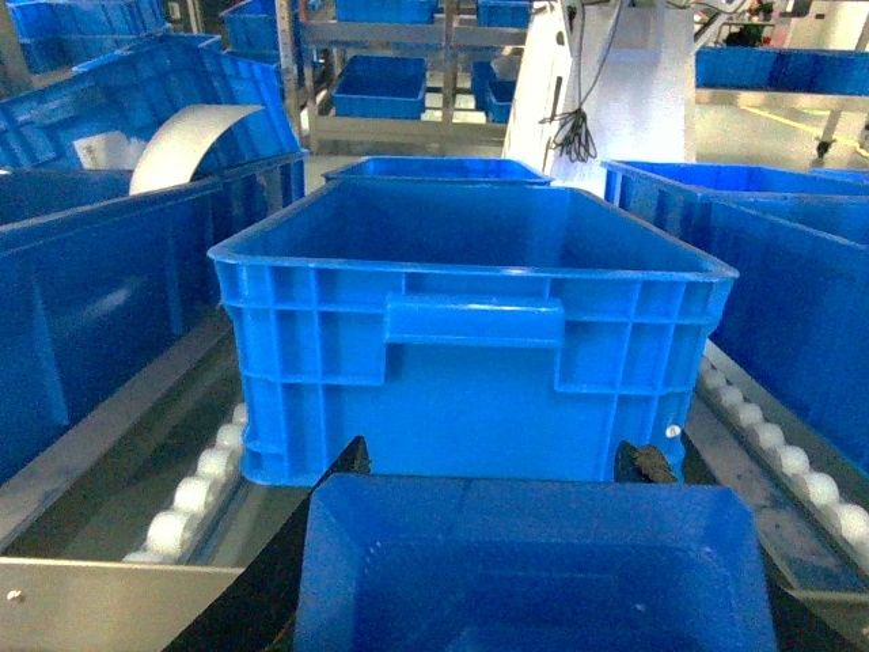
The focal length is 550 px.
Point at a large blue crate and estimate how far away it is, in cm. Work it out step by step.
Pixel: (448, 322)
Opposite edges: (237, 334), (716, 325)
Size in the image = √((716 − 237)² + (334 − 325)²) = 479 px
Actual size ≈ 29.1 cm
Depth = focal length × actual size ÷ size in the image = 550 × 29.1 ÷ 479 = 33.4 cm
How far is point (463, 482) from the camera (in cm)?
7.5
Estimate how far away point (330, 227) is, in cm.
62.4
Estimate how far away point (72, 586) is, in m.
0.290
